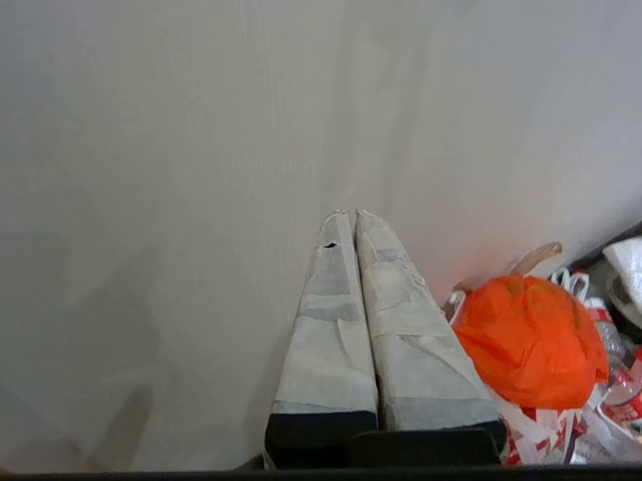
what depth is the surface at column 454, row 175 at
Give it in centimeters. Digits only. 48.3
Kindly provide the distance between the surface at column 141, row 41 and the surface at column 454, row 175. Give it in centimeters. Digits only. 34.8
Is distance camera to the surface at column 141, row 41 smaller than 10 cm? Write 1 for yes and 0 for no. 0
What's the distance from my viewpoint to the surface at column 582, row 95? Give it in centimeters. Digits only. 52.2
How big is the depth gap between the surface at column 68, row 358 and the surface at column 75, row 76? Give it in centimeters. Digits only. 12.7
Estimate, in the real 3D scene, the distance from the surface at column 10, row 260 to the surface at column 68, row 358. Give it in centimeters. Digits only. 11.6
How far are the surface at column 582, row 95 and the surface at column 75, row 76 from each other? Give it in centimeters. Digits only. 53.3
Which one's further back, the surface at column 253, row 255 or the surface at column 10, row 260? surface at column 253, row 255
